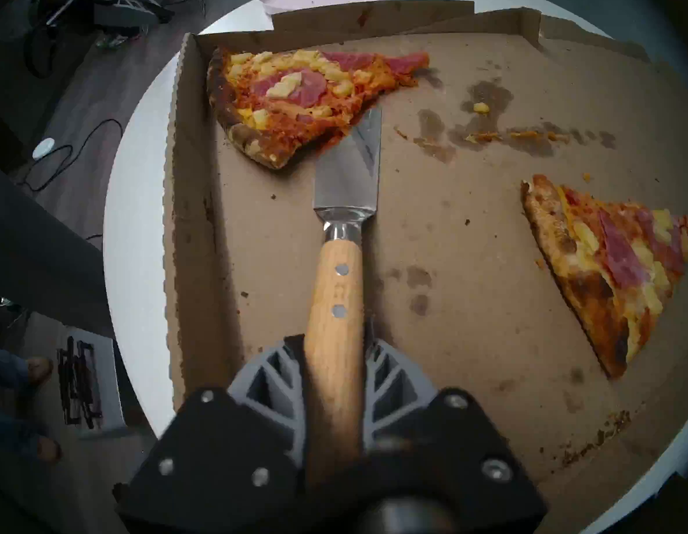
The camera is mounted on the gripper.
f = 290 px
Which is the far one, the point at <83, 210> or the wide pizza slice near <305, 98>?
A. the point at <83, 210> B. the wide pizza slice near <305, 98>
A
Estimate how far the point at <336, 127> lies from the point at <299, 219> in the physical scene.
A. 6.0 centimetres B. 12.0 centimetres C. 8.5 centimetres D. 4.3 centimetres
C
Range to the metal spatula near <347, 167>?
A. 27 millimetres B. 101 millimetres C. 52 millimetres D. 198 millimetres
D
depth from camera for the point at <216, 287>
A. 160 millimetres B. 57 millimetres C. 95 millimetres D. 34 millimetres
A
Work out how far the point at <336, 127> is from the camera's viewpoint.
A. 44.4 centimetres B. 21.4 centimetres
B
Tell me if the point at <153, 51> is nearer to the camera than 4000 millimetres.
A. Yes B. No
A
